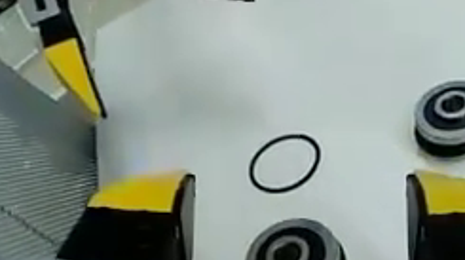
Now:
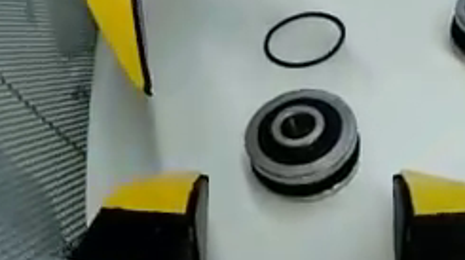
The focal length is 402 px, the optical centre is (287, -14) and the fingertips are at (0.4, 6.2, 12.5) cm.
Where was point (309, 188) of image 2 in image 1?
out of view
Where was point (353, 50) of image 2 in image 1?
[329, 165]
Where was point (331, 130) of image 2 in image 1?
[316, 254]
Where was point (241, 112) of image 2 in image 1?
[239, 240]
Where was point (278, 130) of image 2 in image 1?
[271, 259]
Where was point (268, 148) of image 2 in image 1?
out of view
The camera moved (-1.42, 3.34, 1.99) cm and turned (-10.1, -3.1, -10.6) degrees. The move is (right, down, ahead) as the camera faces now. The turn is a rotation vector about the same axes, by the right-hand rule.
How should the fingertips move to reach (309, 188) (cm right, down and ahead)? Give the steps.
Match in image 1: out of view, so can't triangulate
Depth: about 12.6 cm
Right of the camera: about 0.7 cm
Down from the camera: about 7.0 cm
From the fingertips = (right, down, depth) - fingertips = (0.7, 7.0, 12.6) - (0.4, 6.2, 12.5) = (0.3, 0.8, 0.1) cm
Is that point where the fingertips would close? yes
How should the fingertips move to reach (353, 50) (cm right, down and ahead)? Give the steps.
Match in image 1: (329, 165)
Lens distortion: too large to triangulate
Depth: about 19.5 cm
Right of the camera = (x - centre x) * depth / focal length = (353 - 287) * 19.5 / 402 = 3.2 cm
Down from the camera = (y - centre y) * depth / focal length = (50 - (-14)) * 19.5 / 402 = 3.1 cm
From the fingertips = (right, down, depth) - fingertips = (3.2, 3.1, 19.5) - (0.4, 6.2, 12.5) = (2.8, -3.1, 7.0) cm
Is that point where the fingertips would close? no
